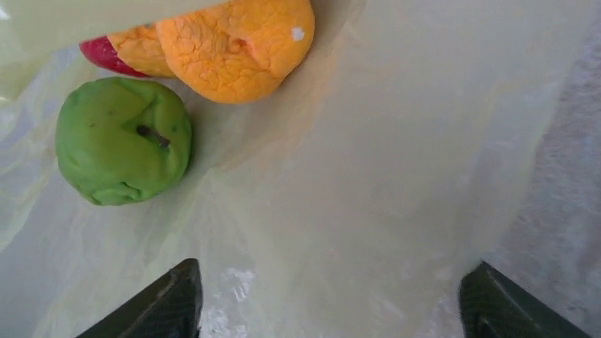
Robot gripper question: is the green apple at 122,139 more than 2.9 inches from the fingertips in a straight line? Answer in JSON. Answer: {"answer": true}
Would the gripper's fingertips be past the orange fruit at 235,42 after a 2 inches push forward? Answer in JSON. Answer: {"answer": false}
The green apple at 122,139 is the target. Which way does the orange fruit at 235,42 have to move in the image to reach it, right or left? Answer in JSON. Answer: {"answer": "left"}
